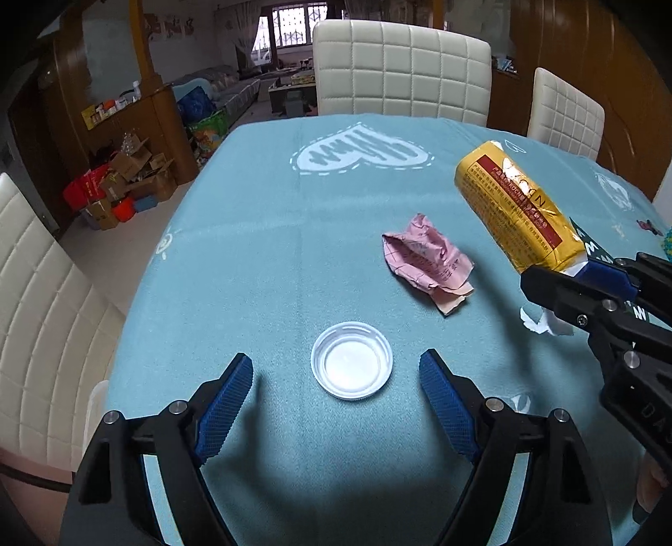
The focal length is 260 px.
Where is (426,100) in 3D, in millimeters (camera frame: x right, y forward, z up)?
(192, 422, 393)

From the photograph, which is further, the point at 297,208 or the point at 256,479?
the point at 297,208

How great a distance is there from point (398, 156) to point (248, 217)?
0.589 ft

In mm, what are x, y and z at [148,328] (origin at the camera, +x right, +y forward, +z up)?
(-132, 145, -30)

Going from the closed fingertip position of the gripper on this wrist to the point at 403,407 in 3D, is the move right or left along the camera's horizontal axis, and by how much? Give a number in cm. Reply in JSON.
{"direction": "right", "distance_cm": 3.4}

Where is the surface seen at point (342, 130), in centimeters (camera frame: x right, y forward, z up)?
(0.8, 31.6, 21.6)

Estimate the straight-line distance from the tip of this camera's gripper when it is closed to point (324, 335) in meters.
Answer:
0.011

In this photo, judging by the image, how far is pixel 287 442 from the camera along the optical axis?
0.350ft

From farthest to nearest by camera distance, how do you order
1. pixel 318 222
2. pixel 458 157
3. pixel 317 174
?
pixel 458 157 → pixel 317 174 → pixel 318 222

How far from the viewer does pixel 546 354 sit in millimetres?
122

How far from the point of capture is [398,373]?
4.98 inches

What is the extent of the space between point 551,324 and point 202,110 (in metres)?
2.634

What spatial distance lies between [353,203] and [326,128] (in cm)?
19.8

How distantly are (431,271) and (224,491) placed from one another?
17.1cm

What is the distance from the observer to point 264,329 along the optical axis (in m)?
0.144

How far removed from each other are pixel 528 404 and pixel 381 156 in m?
0.270

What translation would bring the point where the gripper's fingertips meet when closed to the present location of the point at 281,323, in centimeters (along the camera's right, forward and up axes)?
(-3.2, 1.6, 1.3)

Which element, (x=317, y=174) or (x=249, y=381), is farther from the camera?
(x=317, y=174)

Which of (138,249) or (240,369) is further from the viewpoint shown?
(138,249)

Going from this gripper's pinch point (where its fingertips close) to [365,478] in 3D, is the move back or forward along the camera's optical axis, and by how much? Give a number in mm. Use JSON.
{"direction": "back", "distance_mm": 35}

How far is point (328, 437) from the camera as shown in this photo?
10.8 centimetres

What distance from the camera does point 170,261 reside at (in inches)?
7.16

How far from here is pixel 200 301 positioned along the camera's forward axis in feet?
0.515

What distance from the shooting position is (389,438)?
107 millimetres

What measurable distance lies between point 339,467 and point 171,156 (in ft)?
7.237

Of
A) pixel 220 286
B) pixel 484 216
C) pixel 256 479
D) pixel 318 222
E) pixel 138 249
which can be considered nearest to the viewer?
pixel 256 479

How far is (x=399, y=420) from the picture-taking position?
112mm
